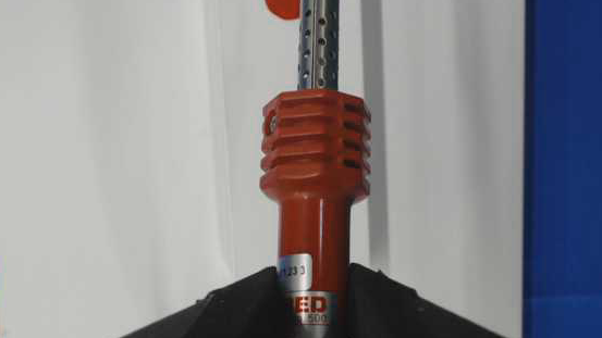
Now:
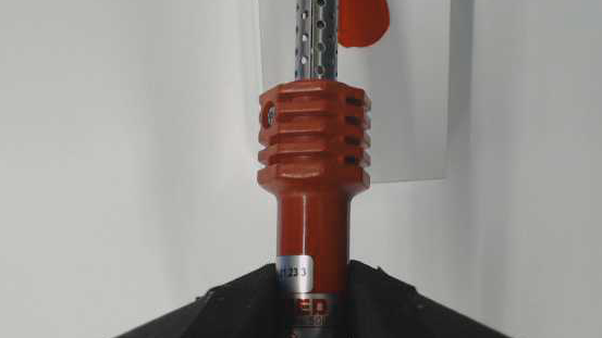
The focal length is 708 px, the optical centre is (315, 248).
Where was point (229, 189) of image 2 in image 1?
[204, 286]
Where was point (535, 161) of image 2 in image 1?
[443, 260]
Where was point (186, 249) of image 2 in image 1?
hidden
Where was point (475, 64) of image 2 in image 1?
[391, 188]
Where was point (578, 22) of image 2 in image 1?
[468, 156]
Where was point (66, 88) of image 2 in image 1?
[81, 212]
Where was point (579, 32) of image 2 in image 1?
[469, 163]
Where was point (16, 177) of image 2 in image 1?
[39, 280]
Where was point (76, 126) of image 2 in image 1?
[87, 240]
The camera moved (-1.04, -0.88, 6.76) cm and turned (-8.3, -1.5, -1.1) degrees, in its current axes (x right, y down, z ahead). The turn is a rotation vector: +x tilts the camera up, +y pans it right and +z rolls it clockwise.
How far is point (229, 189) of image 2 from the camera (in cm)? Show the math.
Match in image 1: (204, 286)
Lens distortion: small
Without the rotation = (204, 286) rotated by (8.3, 1.5, 1.1) degrees = (223, 181)
Parallax in y = 181 - 189 = -8 px, too small to triangulate
Depth by eye ≈ 23.6 cm
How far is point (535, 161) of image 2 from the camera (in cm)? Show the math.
Match in image 1: (443, 260)
Lens distortion: small
Without the rotation = (443, 260) rotated by (8.3, 1.5, 1.1) degrees = (464, 159)
Parallax in x = 464 - 535 = -71 px
Pixels from centre = 464 - 315 = 149 px
Depth = (focal length × move right - pixels from centre × move ahead) / parallax = (708 × (-1.04) - 149 × 6.76) / (-71) = (-736.32 - 1007.24) / (-71) = -1743.56 / (-71) = 24.6 cm
